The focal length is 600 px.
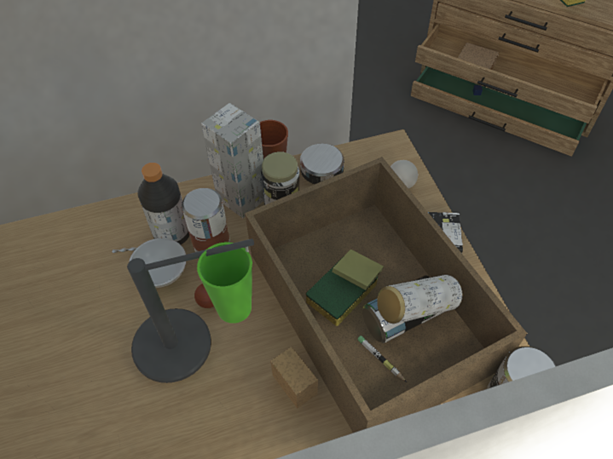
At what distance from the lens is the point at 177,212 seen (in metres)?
1.01

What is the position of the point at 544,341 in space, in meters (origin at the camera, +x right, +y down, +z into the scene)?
(0.670, 0.317, 1.675)

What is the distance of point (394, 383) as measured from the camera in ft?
2.99

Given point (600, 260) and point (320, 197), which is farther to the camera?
point (600, 260)

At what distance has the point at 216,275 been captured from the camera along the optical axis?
0.78m

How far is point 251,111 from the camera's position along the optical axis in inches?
58.99

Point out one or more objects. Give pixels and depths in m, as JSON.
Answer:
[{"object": "can", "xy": [419, 298], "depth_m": 0.831}, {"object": "bottle", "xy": [162, 204], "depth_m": 0.971}, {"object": "bowl", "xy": [160, 253], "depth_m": 1.049}]

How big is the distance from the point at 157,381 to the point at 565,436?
2.107 ft

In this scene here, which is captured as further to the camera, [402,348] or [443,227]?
[443,227]

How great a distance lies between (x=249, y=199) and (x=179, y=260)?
35.5 centimetres

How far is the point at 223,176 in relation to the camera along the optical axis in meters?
1.04

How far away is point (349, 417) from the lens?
33.46 inches

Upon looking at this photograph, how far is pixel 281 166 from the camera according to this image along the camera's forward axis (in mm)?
1021

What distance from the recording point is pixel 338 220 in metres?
1.09

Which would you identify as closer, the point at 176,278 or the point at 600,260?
the point at 176,278

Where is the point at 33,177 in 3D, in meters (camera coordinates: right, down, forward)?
(-0.661, -0.126, 1.451)

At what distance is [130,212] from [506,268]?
1.18 m

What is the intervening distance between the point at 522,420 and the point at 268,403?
60.5 centimetres
